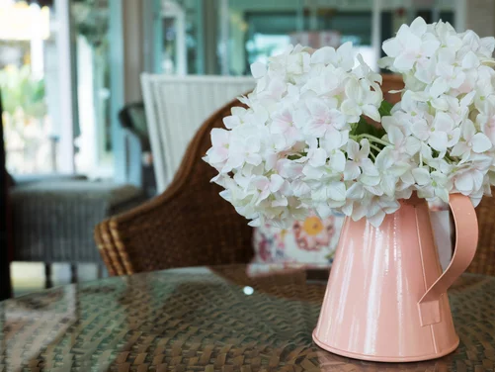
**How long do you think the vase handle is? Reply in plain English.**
The estimate for the length of the vase handle is 0.5ft.

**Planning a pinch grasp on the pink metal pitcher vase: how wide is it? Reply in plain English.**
The pink metal pitcher vase measures 0.6ft across.

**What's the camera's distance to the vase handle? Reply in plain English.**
The vase handle lies at roughly 4.2ft from the camera.

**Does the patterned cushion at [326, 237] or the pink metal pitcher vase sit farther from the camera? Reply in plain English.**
Out of the patterned cushion at [326, 237] and the pink metal pitcher vase, the one further from the camera is the patterned cushion.

